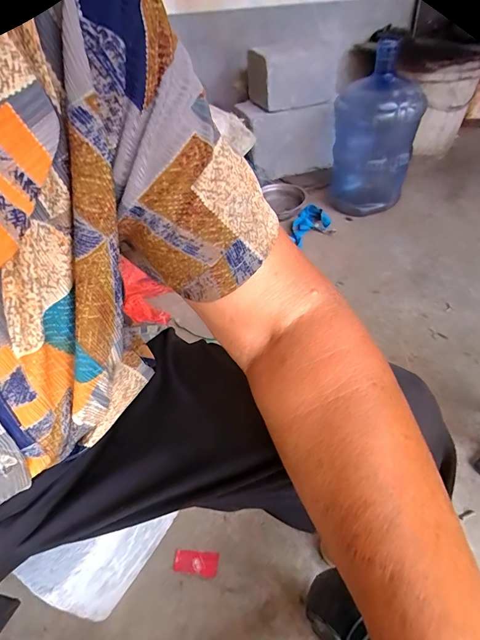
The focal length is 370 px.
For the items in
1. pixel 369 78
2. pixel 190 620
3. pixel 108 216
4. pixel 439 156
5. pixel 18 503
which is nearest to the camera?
pixel 108 216

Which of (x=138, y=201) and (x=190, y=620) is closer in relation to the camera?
(x=138, y=201)

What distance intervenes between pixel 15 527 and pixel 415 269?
3.344 ft

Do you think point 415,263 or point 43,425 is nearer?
point 43,425

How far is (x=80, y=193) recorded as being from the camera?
171 millimetres

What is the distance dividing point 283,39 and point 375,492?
1516mm

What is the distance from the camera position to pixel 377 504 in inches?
5.74

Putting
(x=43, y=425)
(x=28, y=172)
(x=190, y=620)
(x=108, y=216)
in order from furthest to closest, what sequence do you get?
(x=190, y=620) > (x=43, y=425) > (x=108, y=216) > (x=28, y=172)

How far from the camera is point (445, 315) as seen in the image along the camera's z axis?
2.880 ft

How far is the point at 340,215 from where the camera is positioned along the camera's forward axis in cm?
119.0

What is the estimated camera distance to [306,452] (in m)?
0.174

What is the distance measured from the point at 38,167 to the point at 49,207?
24 mm

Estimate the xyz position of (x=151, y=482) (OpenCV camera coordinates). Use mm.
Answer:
(-69, 126, 284)

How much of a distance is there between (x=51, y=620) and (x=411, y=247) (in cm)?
109.4

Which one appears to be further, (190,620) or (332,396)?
(190,620)

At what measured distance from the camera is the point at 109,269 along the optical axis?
20.0 cm

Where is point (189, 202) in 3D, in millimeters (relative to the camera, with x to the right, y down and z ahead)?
(-25, -58, 181)

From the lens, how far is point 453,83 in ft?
3.684

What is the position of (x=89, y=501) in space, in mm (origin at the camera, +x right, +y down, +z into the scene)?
(-118, 142, 287)

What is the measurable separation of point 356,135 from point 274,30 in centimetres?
61.7

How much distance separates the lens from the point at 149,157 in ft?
0.563

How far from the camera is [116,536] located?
0.440 m

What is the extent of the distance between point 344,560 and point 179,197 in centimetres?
18.0
